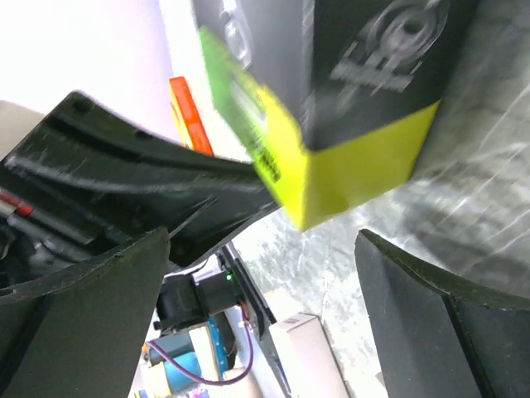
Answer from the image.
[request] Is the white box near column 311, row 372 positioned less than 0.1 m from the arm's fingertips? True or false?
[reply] False
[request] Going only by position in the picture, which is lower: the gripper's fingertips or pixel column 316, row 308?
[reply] Pixel column 316, row 308
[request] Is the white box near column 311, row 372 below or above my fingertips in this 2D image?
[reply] Below
